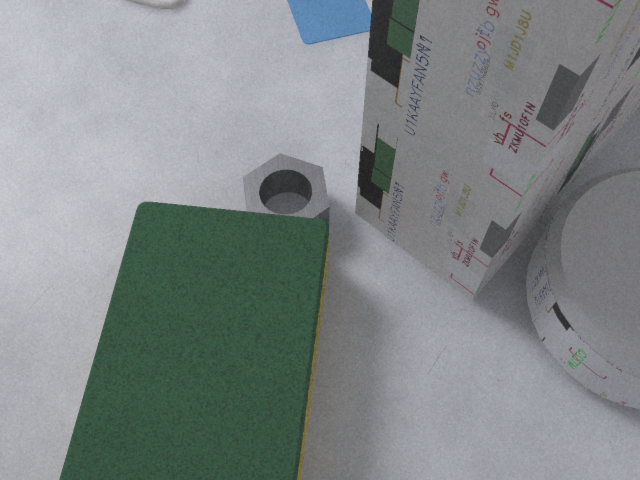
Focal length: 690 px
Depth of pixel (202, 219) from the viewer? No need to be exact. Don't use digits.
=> two hundred forty-seven millimetres
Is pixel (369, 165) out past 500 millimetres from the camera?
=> no
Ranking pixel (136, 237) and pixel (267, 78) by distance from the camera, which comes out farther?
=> pixel (267, 78)
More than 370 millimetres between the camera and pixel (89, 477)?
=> no
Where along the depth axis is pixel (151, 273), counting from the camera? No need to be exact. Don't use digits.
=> two hundred thirty-seven millimetres
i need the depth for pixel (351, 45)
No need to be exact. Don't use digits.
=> three hundred twenty-eight millimetres
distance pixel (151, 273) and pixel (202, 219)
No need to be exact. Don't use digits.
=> twenty-seven millimetres
